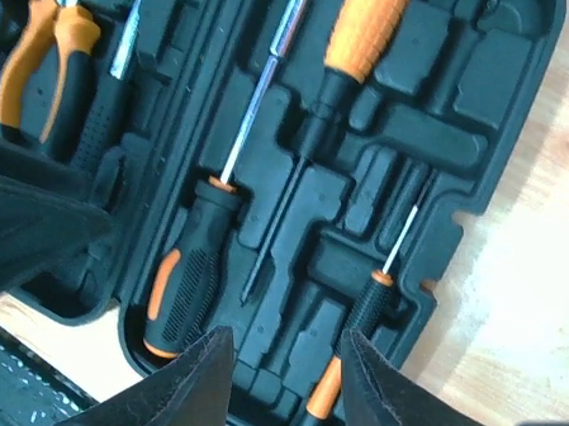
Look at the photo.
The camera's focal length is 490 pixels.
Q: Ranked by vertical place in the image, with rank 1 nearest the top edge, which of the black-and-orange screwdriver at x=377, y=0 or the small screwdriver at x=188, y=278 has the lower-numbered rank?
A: The black-and-orange screwdriver.
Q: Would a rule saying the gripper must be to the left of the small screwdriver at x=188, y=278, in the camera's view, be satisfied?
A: No.
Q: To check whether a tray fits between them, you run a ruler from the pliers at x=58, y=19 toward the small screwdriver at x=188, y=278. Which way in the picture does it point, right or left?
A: Right.
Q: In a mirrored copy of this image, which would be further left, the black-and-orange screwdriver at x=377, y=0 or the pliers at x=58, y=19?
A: The black-and-orange screwdriver.
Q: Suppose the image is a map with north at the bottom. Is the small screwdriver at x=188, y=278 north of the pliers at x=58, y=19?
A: Yes.
